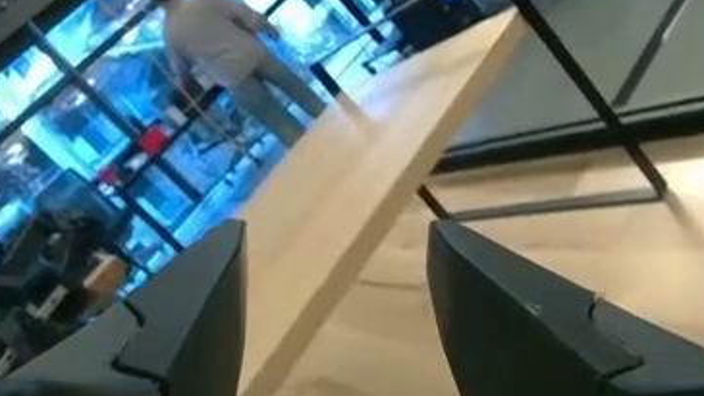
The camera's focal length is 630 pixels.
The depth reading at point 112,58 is 3.71 metres.
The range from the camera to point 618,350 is 0.07 metres.
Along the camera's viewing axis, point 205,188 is 3.82 metres out.
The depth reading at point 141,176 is 3.72 metres.
